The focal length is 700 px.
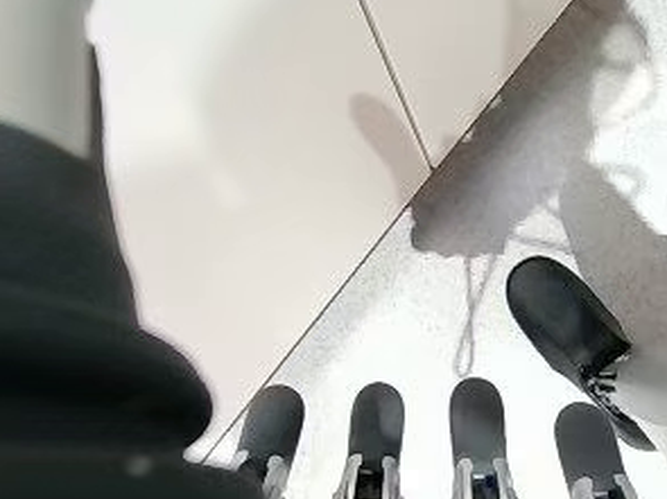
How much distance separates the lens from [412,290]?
23.07 inches

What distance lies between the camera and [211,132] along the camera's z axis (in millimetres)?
285

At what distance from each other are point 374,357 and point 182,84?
37.4 centimetres

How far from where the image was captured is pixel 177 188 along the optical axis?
0.965ft

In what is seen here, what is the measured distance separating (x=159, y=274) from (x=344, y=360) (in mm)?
283

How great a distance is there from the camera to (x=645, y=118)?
1.872 feet

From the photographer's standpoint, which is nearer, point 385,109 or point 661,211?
point 385,109

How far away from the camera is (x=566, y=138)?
0.579 m

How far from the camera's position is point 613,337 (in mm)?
533

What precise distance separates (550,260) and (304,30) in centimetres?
35.0

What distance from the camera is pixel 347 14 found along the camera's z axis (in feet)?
0.993

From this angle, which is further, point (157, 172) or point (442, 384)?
point (442, 384)

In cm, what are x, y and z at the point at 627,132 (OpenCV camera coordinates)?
(24.6, -9.9, 57.2)

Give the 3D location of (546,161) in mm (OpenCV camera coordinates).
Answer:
(179, -75, 580)

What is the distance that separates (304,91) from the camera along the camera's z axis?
31.9cm

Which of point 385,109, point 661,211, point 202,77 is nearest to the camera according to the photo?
point 202,77

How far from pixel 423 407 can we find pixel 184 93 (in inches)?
15.33

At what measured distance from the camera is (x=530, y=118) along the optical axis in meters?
0.585

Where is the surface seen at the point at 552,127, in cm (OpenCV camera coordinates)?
(18.5, -10.3, 58.1)

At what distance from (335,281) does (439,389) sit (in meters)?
0.126

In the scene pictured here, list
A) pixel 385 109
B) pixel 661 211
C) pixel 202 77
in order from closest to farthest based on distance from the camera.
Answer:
pixel 202 77, pixel 385 109, pixel 661 211

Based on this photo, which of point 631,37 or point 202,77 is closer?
point 202,77

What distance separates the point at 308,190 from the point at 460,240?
22.5 cm
